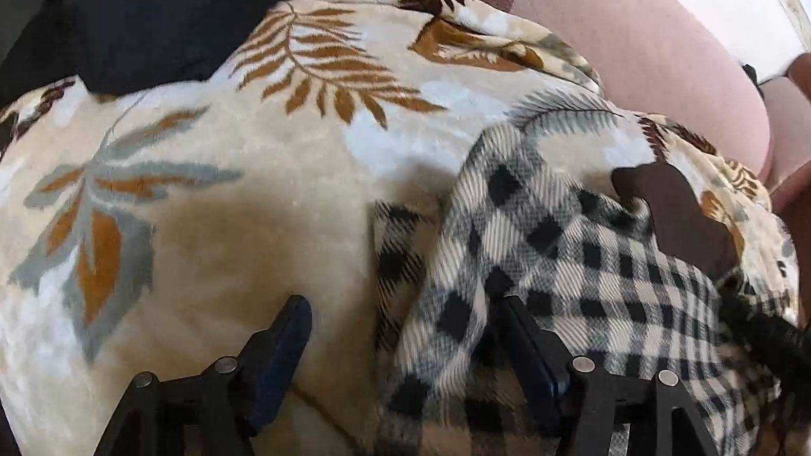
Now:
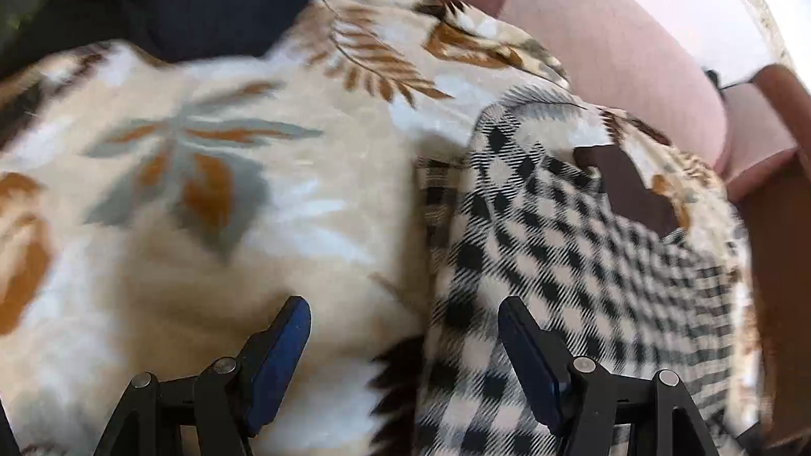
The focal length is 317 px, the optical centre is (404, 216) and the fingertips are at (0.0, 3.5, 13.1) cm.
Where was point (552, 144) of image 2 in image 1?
[583, 162]
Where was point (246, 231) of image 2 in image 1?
[119, 322]
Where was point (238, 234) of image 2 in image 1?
[110, 326]
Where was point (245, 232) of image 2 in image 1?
[118, 324]
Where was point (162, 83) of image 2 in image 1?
[98, 121]
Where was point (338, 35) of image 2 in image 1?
[293, 41]
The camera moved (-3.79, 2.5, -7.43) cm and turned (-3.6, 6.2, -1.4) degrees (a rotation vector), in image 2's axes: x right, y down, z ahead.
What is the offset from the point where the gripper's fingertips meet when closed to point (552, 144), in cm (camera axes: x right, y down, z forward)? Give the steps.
In image 1: (583, 162)
Lens distortion: too large to triangulate
Estimated depth ~ 31.2 cm
Right of the camera ~ 16.1 cm
Down from the camera ~ -7.9 cm
From the fingertips = (right, down, depth) - fingertips = (16.1, -7.9, 31.2) - (0.0, 3.5, 13.1) = (16.1, -11.4, 18.1) cm
Between the fingers? no
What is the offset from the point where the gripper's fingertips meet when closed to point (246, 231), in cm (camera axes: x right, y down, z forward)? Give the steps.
In image 1: (119, 322)
Lens distortion: too large to triangulate
Estimated depth ~ 14.4 cm
Right of the camera ~ -7.9 cm
Down from the camera ~ 0.8 cm
From the fingertips = (right, down, depth) - fingertips = (-7.9, 0.8, 14.4) - (0.0, 3.5, 13.1) = (-7.9, -2.7, 1.3) cm
Between the fingers? no
